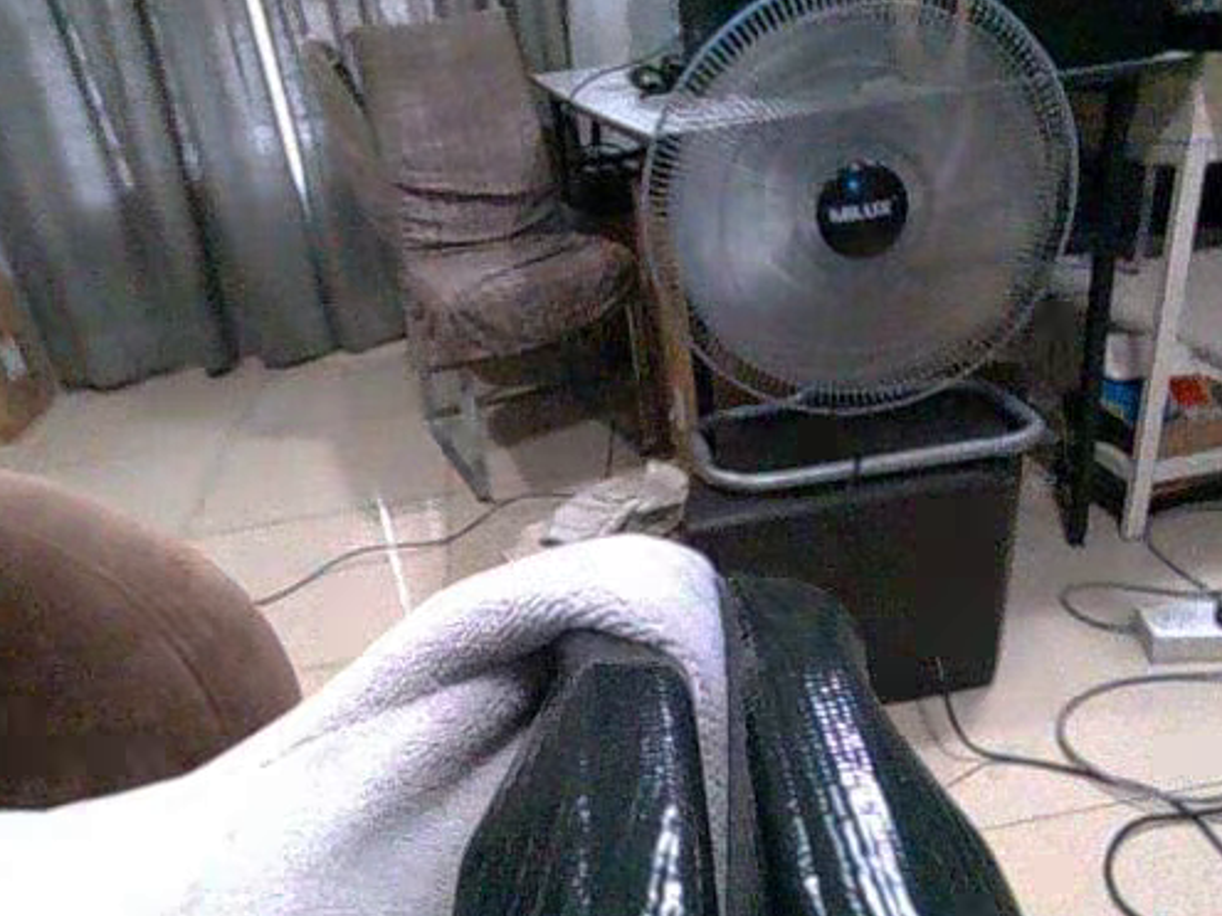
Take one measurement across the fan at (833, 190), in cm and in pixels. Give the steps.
True size ≈ 44.6 cm
Edge pixels: (645, 190), (1075, 190)
Size in pixels = 1075 − 645 = 430 px
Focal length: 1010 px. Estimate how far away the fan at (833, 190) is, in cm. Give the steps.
Distance from the camera = focal length × true size ÷ size in pixels = 1010 × 44.6 ÷ 430 = 104.8 cm
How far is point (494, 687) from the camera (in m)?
0.095
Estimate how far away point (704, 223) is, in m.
1.066
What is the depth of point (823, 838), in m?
0.062
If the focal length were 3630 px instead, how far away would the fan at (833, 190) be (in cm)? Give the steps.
Distance from the camera = focal length × true size ÷ size in pixels = 3630 × 44.6 ÷ 430 = 376.5 cm
